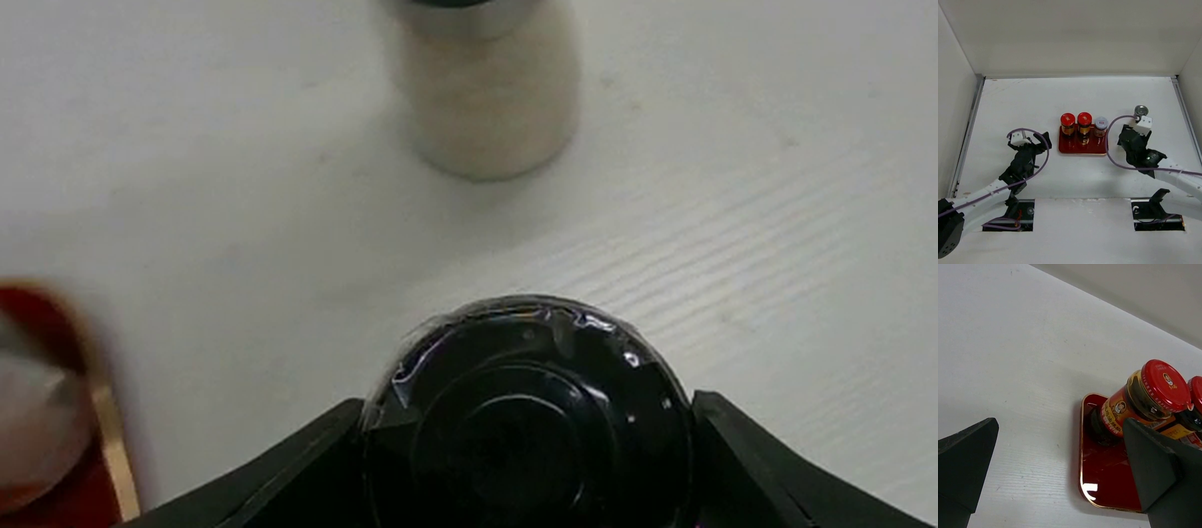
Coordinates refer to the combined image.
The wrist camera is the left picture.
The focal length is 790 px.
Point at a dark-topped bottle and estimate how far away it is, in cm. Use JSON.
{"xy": [526, 471], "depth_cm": 11.9}
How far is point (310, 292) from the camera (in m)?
0.264
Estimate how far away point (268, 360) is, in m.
0.258
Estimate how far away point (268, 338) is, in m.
0.260
